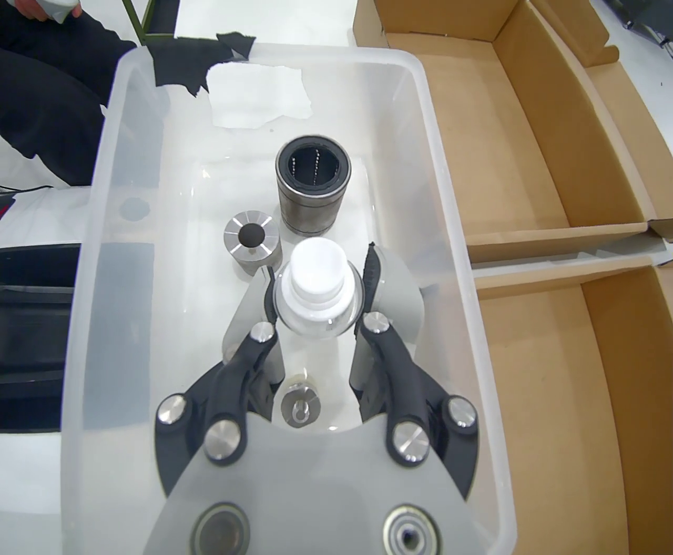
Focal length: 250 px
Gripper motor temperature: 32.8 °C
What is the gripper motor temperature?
32.8 °C
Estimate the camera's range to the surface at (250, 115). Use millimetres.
198 mm
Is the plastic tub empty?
No, it isn't.
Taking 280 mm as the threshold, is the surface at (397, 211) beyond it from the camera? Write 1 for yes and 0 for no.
0
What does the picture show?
A gripper holds a clear container with a white cap over a translucent plastic tub containing metal cylindrical parts, with open cardboard boxes to the right.
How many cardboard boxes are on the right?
Two.
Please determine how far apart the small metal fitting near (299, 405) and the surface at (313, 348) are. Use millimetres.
60 mm
